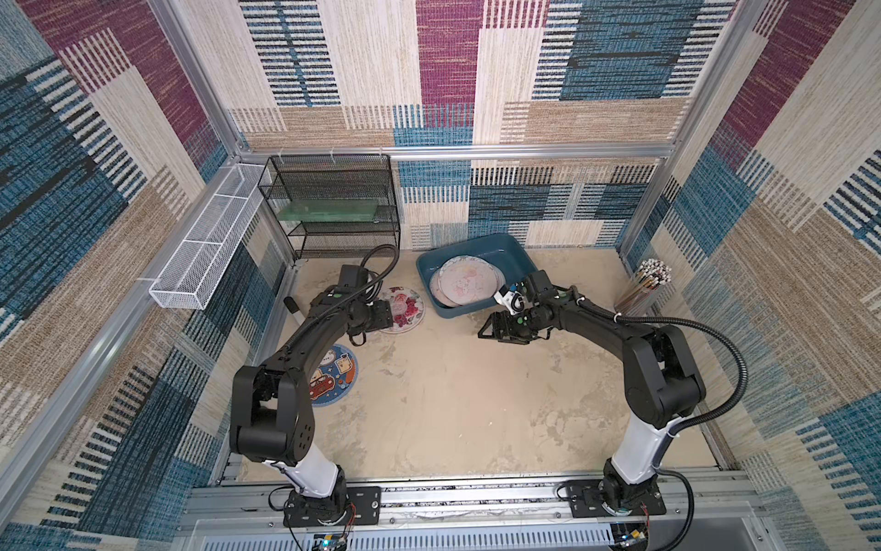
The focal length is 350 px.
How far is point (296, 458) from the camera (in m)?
0.460
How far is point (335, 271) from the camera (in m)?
1.186
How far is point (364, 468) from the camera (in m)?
0.805
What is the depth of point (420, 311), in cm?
107.4
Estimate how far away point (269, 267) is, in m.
1.146
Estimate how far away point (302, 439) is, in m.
0.476
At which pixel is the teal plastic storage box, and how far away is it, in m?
(517, 265), 1.172 m
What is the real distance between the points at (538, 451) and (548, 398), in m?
0.136
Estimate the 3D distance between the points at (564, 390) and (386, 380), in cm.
47.6
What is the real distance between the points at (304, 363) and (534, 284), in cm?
50.8
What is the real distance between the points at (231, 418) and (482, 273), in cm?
80.2
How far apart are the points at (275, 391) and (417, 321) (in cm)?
58.1
